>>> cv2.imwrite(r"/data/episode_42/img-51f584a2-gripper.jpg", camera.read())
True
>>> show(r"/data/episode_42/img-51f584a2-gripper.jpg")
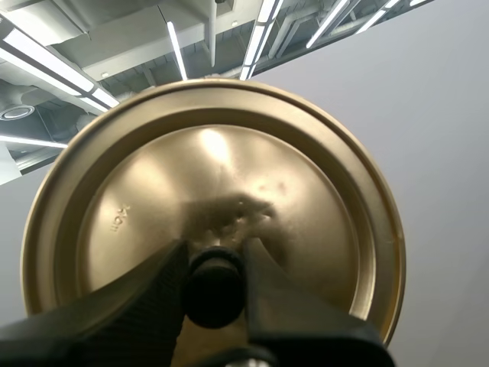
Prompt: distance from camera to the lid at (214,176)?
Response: 15.2 cm

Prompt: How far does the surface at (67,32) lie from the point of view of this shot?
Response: 225.6 cm

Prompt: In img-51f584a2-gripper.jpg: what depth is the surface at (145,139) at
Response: 15.2 cm

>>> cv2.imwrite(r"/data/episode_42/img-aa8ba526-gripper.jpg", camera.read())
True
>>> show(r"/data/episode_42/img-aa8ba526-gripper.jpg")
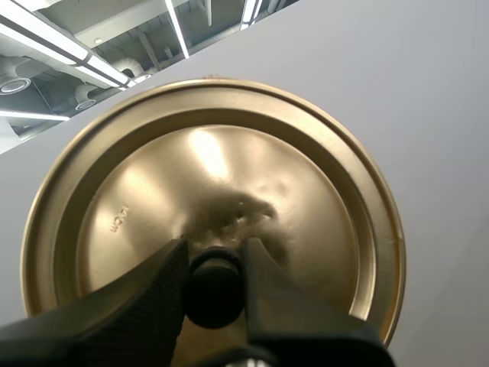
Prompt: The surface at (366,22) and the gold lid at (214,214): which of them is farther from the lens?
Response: the surface at (366,22)

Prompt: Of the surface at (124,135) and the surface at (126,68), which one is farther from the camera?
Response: the surface at (126,68)

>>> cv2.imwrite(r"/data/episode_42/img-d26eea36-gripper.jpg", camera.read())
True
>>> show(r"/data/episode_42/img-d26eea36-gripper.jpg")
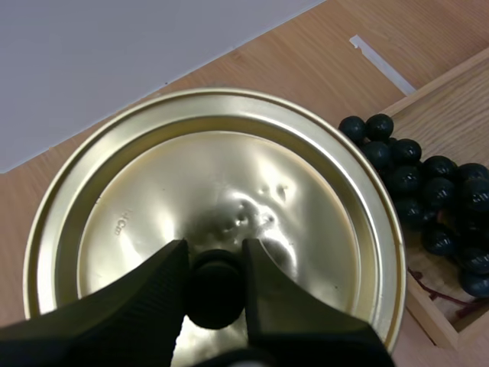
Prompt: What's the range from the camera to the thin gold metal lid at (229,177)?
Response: 15.2 cm

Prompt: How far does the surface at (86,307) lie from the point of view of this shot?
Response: 6.8 cm

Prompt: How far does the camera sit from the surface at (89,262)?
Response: 14.8 cm

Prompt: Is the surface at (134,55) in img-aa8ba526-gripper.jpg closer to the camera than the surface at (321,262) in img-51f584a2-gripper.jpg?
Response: nope

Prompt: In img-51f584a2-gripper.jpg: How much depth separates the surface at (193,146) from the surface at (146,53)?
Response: 299.3 cm

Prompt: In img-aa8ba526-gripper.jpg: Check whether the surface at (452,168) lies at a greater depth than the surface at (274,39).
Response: yep

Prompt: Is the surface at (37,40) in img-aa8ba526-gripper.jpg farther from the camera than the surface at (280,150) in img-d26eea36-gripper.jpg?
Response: yep

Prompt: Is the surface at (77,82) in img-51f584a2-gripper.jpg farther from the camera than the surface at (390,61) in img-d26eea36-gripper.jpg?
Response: yep

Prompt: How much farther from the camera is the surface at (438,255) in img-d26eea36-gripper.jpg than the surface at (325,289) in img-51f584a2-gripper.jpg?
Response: 4.7 cm

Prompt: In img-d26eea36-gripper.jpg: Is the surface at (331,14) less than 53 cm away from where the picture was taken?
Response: yep

